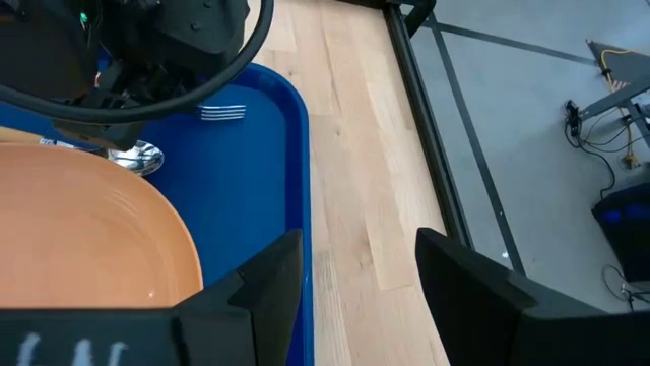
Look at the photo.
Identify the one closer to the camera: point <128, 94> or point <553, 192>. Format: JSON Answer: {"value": "point <128, 94>"}
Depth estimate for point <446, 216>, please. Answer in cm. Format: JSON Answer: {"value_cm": 40.8}
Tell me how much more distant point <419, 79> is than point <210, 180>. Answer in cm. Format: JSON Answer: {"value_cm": 14.5}
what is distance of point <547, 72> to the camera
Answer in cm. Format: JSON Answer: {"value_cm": 240.0}
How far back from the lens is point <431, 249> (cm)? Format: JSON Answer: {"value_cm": 9.2}
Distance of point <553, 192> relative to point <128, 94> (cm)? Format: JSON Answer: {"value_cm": 221.2}
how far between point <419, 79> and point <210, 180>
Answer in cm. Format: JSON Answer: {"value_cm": 32.1}
